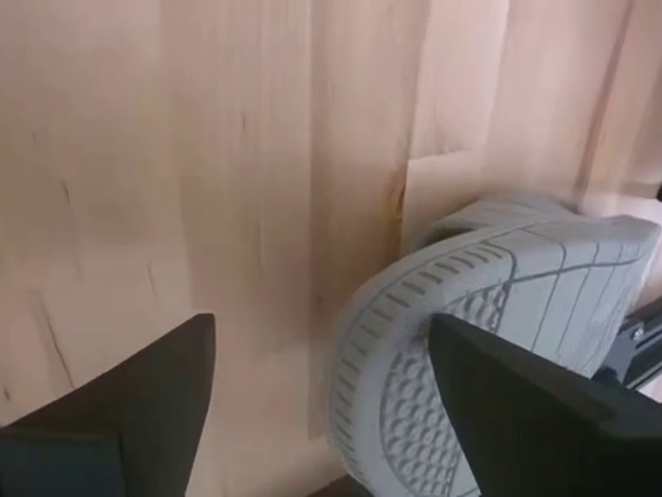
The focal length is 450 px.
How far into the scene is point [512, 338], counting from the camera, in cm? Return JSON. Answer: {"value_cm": 15.3}
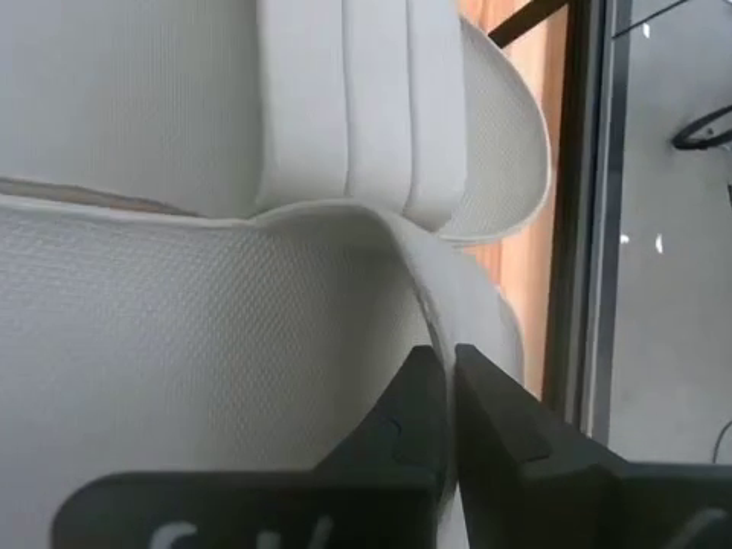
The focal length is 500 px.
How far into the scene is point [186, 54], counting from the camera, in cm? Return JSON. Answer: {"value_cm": 15.1}
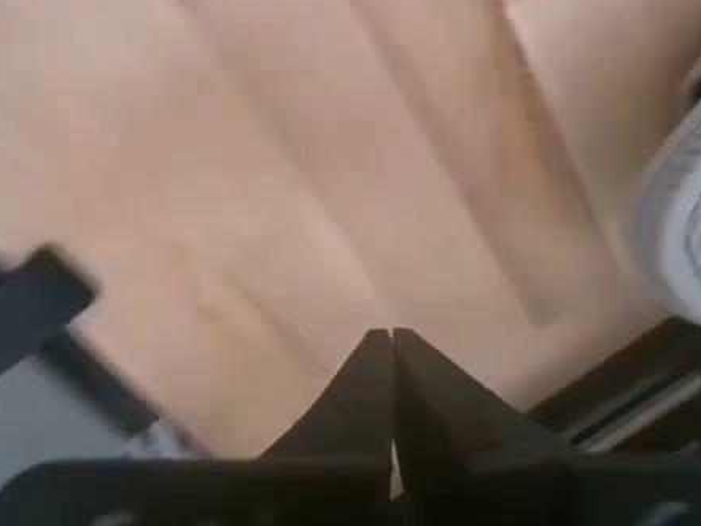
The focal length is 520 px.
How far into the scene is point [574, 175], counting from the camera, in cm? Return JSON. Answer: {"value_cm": 21.0}
